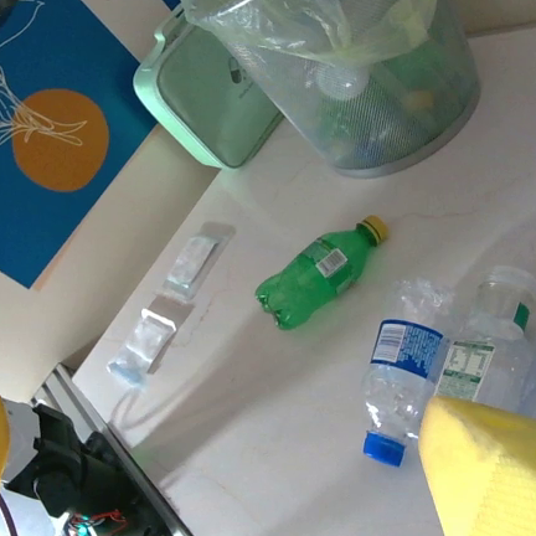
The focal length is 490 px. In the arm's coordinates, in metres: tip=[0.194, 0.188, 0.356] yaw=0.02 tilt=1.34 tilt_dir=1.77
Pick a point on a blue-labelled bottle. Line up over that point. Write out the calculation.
Blue-labelled bottle: pixel (400, 369)
Where the gripper would land: below the picture
Error right in the picture: about -0.036 m
Error up in the picture: about 0.172 m
Picture right, in the arm's axes = (cos(yaw), sin(yaw)) = (cos(0.02), sin(0.02)) = (1.000, 0.020)
Picture up, in the arm's axes = (-sin(yaw), cos(yaw)) = (-0.020, 1.000)
Move = error right * picture right + error up * picture up = -0.036 * (1.000, 0.020) + 0.172 * (-0.020, 1.000) = (-0.039, 0.171) m
Goal = tip + move = (0.194, 0.188) + (-0.039, 0.171) = (0.155, 0.359) m
Length of the move = sqrt((-0.039)^2 + 0.171^2) = 0.175 m
Lined up before moving (within 0.02 m)? 0.175 >= 0.02, so no
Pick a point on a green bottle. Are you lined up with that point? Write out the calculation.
Green bottle: pixel (315, 276)
Where the gripper would land: below the picture
Error right in the picture: about -0.088 m
Error up in the picture: about 0.302 m
Picture right, in the arm's axes = (cos(yaw), sin(yaw)) = (cos(0.02), sin(0.02)) = (1.000, 0.020)
Picture up, in the arm's axes = (-sin(yaw), cos(yaw)) = (-0.020, 1.000)
Move = error right * picture right + error up * picture up = -0.088 * (1.000, 0.020) + 0.302 * (-0.020, 1.000) = (-0.094, 0.300) m
Goal = tip + move = (0.194, 0.188) + (-0.094, 0.300) = (0.100, 0.488) m
Length of the move = sqrt((-0.094)^2 + 0.300^2) = 0.314 m
Lined up (within 0.02 m)? 0.314 >= 0.02, so no
